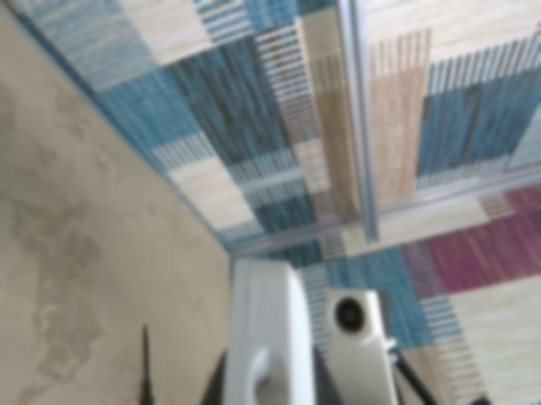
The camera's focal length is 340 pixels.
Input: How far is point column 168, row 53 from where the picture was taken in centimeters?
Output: 48.0 cm
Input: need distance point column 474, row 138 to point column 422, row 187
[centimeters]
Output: 17.3 cm
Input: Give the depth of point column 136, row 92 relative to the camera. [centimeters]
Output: 52.3 cm
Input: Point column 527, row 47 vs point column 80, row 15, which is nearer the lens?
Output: point column 80, row 15
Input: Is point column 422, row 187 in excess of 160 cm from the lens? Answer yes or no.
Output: no
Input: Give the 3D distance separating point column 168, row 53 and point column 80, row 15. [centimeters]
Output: 11.5 cm
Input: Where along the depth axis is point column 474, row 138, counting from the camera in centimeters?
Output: 71.7 cm
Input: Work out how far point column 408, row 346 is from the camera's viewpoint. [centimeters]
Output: 76.7 cm
